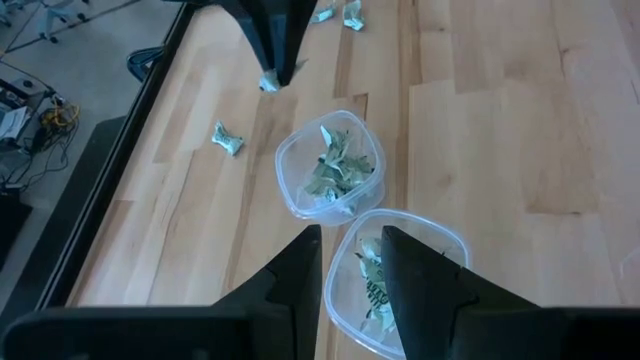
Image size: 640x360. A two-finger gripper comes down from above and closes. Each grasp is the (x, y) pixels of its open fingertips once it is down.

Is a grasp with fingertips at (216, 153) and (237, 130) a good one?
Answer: Yes

